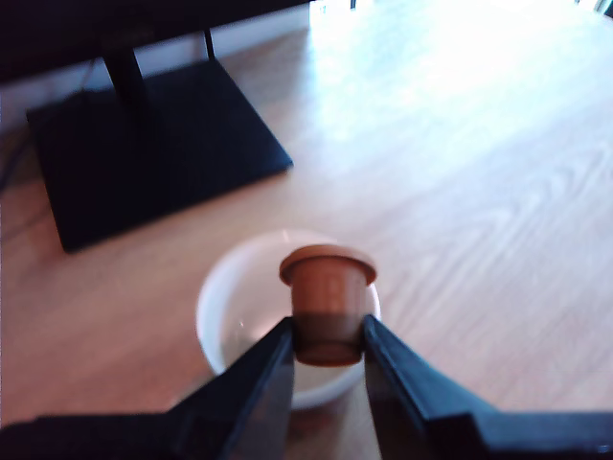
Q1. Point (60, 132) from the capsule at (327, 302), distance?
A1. 38.2 cm

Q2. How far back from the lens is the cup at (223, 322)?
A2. 21.2 cm

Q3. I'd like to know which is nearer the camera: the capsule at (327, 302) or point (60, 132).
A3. the capsule at (327, 302)

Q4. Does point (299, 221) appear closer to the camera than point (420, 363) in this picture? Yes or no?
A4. no

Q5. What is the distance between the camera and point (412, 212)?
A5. 34.2 cm

